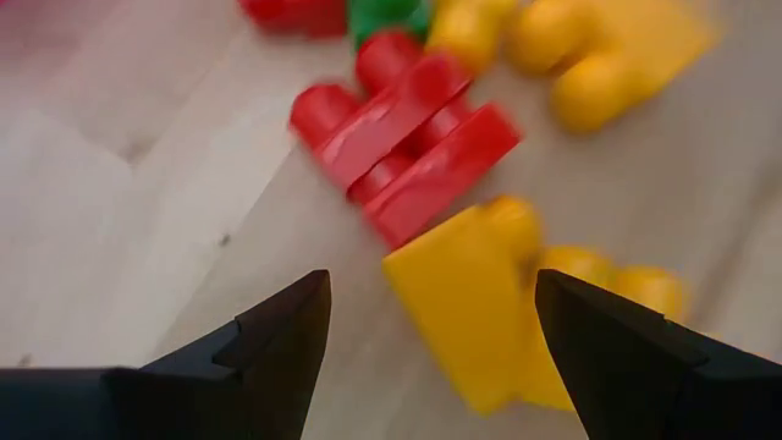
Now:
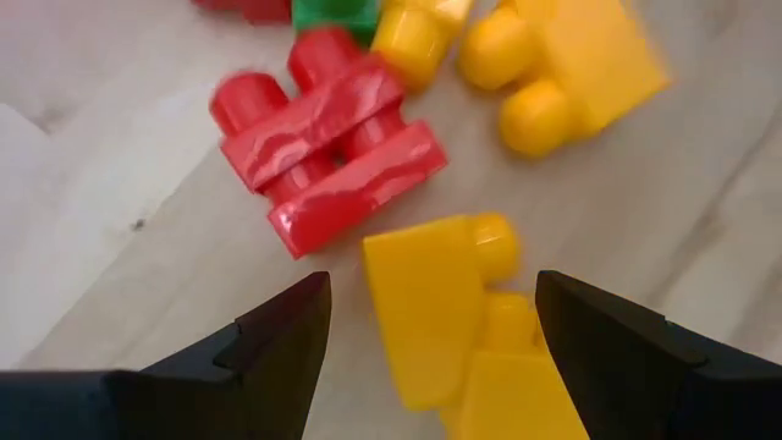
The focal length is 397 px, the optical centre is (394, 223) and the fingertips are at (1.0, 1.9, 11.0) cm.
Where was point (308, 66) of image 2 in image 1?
[374, 70]
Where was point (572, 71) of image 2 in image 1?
[624, 36]
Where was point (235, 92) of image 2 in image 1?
[309, 104]
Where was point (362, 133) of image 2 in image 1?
[433, 125]
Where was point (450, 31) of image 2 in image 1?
[500, 16]
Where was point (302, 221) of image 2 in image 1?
[388, 217]
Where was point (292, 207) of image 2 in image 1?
[379, 203]
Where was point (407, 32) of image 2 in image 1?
[463, 21]
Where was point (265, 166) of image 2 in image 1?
[350, 168]
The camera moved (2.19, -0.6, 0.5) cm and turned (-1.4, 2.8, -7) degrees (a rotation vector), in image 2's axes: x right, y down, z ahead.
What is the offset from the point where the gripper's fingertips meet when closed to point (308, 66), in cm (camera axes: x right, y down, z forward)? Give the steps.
Match in image 1: (374, 70)
Lens distortion: small
Corrected for the turn = (374, 70) rotated by (1.4, -2.8, 7) degrees = (374, 56)
Shift in x = 374 − 308 = 66 px
Pixels from centre = 374 − 394 = -20 px
Depth = (focal length × move right − pixels from centre × move ahead) ÷ shift = (397 × 2.19 − (-20) × 0.5) ÷ 66 = (869.43 − (-10)) ÷ 66 = 879.43 ÷ 66 = 13.3 cm
Right of the camera = (x − centre x) × depth ÷ focal length = (308 − 394) × 13.3 ÷ 397 = -2.9 cm
Down from the camera = (y − centre y) × depth ÷ focal length = (66 − 223) × 13.3 ÷ 397 = -5.3 cm
From the fingertips = (right, down, depth) − fingertips = (-2.9, -5.3, 13.3) − (1.0, 1.9, 11.0) = (-3.9, -7.2, 2.3) cm
Between the fingers? no
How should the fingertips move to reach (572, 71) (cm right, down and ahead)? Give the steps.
Match in image 1: (624, 36)
Lens distortion: small
Corrected for the turn = (624, 36) rotated by (1.4, -2.8, 7) degrees = (622, 57)
Shift in x = 622 − 572 = 50 px
Pixels from centre = 622 − 394 = 228 px
Depth = (focal length × move right − pixels from centre × move ahead) ÷ shift = (397 × 2.19 − 228 × 0.5) ÷ 50 = (869.43 − 114) ÷ 50 = 755.43 ÷ 50 = 15.1 cm
Right of the camera = (x − centre x) × depth ÷ focal length = (572 − 394) × 15.1 ÷ 397 = 6.8 cm
Down from the camera = (y − centre y) × depth ÷ focal length = (71 − 223) × 15.1 ÷ 397 = -5.8 cm
From the fingertips = (right, down, depth) − fingertips = (6.8, -5.8, 15.1) − (1.0, 1.9, 11.0) = (5.8, -7.7, 4.1) cm
Between the fingers? no
